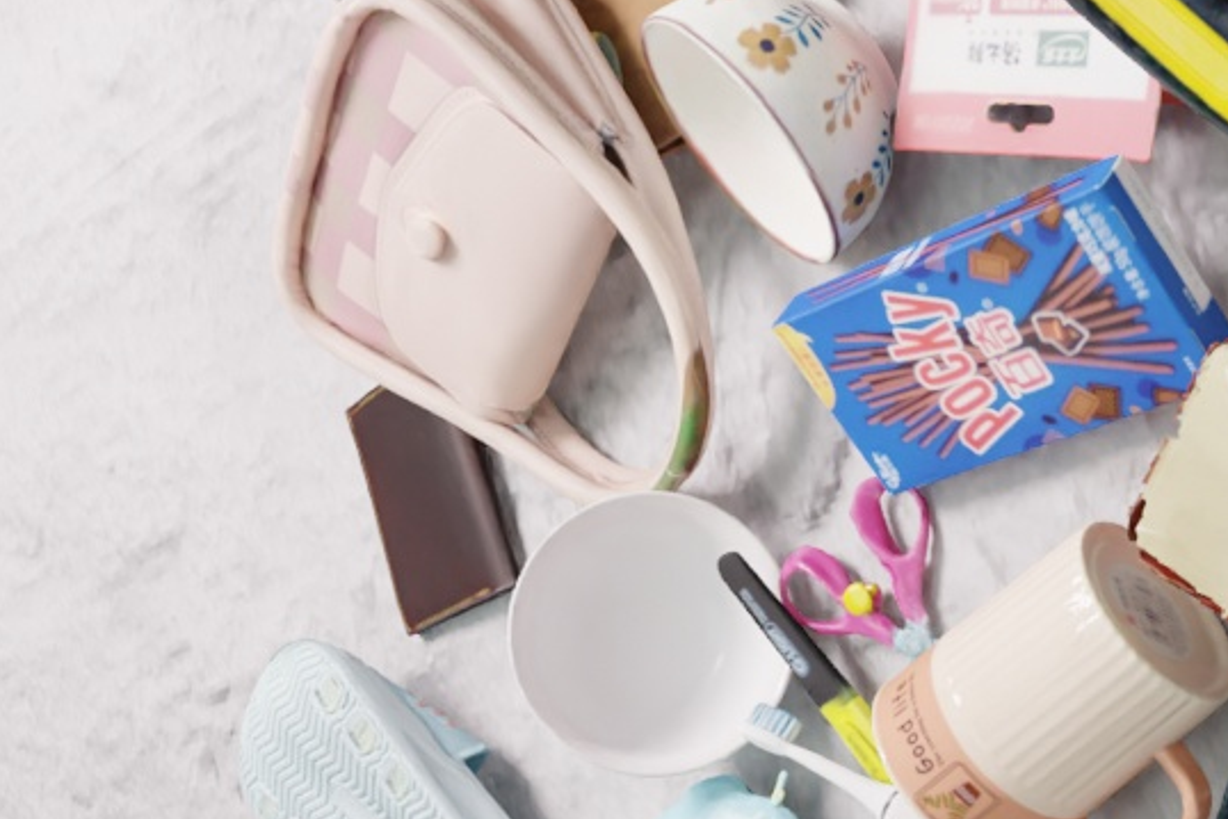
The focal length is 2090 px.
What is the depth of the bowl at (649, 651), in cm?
88.7
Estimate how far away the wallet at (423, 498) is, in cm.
102.2
